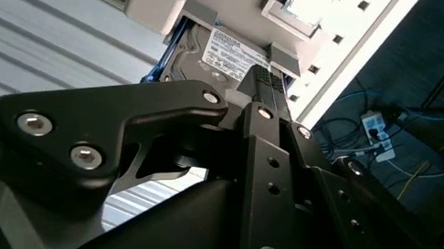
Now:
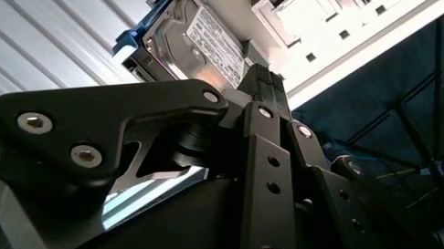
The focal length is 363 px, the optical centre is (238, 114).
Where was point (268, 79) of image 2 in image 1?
[267, 80]
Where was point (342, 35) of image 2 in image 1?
[361, 6]
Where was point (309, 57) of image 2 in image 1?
[336, 39]
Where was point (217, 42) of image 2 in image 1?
[237, 57]
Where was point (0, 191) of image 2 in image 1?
on the gripper
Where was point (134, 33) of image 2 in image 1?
[150, 77]
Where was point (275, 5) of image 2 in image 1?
[283, 2]
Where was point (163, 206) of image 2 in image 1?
on the gripper
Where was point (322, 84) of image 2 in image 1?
[359, 61]
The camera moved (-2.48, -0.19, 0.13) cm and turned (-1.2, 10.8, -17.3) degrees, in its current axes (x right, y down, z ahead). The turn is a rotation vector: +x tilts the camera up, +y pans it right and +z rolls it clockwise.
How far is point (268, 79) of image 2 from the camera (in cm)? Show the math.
Match in image 1: (267, 80)
Lens distortion: small
Without the rotation = (267, 80) rotated by (1.2, -10.8, 17.3) degrees = (209, 72)
Parallax in x = 209 - 268 = -59 px
Pixels from centre = 209 - 238 = -29 px
Depth = (focal length * move right - pixels from centre * move ahead) / parallax = (363 * (-2.48) - (-29) * 0.13) / (-59) = (-900.24 - (-3.77)) / (-59) = -896.47 / (-59) = 15.2 cm
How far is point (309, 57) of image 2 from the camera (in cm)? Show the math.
Match in image 1: (336, 39)
Lens distortion: small
Without the rotation = (336, 39) rotated by (1.2, -10.8, 17.3) degrees = (285, 56)
Parallax in x = 285 - 309 = -24 px
Pixels from centre = 285 - 238 = 47 px
Depth = (focal length * move right - pixels from centre * move ahead) / parallax = (363 * (-2.48) - 47 * 0.13) / (-24) = (-900.24 - 6.11) / (-24) = -906.35 / (-24) = 37.8 cm
